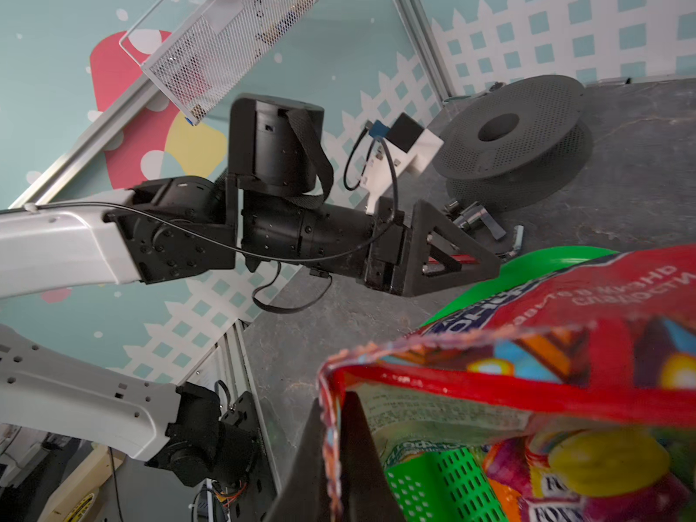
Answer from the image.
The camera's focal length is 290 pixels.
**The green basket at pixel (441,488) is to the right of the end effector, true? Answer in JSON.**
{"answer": true}

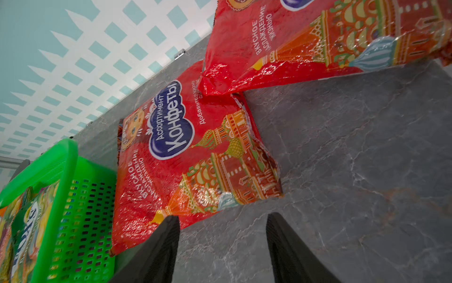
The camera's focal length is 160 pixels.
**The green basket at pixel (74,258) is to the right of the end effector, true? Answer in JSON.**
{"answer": false}

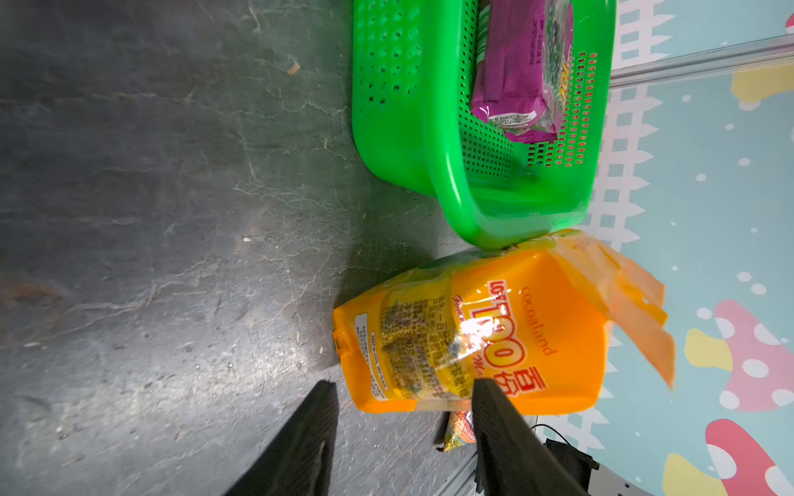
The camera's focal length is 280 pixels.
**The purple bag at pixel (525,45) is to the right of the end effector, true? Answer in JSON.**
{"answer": true}

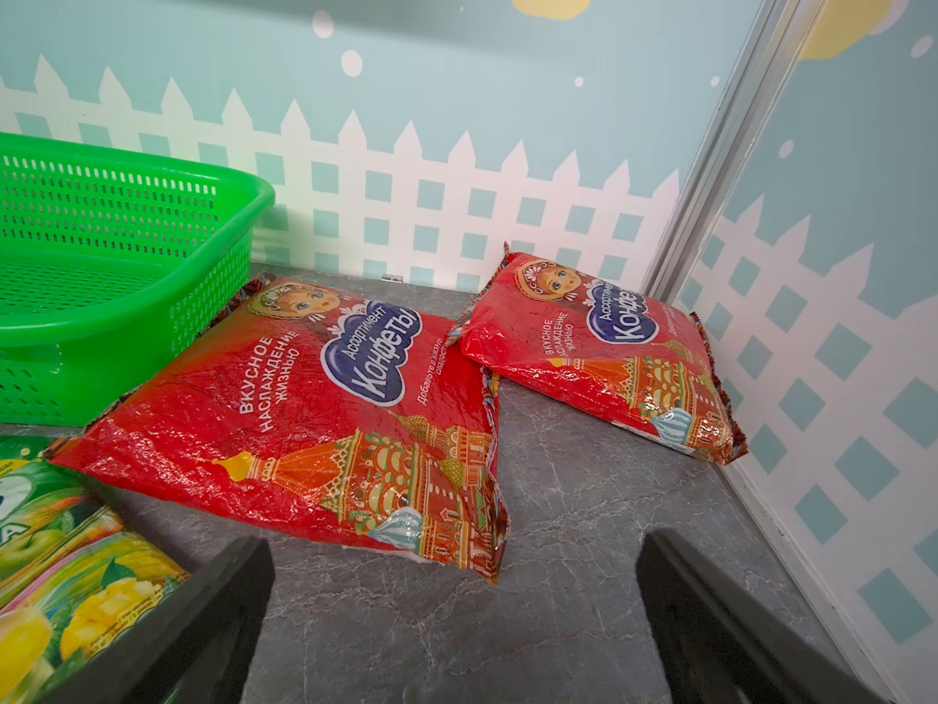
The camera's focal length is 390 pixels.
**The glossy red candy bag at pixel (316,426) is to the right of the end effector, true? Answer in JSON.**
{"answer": false}

